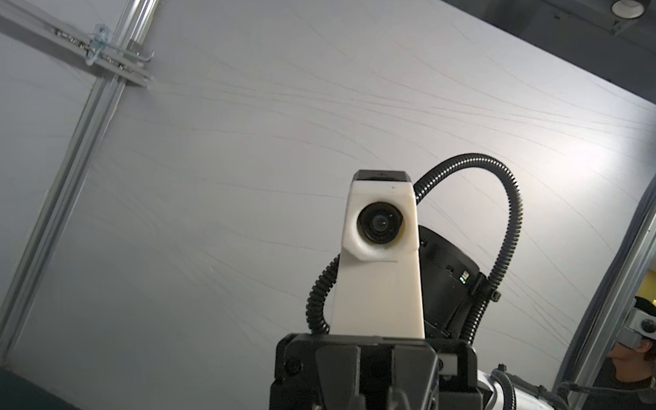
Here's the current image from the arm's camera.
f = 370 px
Question: Which is nearer to the camera, would you say: point x=121, y=392 or point x=629, y=122?
Answer: Point x=629, y=122

Question: please estimate depth for point x=200, y=240
Answer: 750 millimetres

Question: Give the depth of point x=397, y=266 relative to the camera.
Answer: 178 millimetres

Question: Give me the range from the camera to point x=636, y=323.
Answer: 590 millimetres

Question: What's the distance to point x=421, y=393 from the camera position?
Answer: 140 millimetres

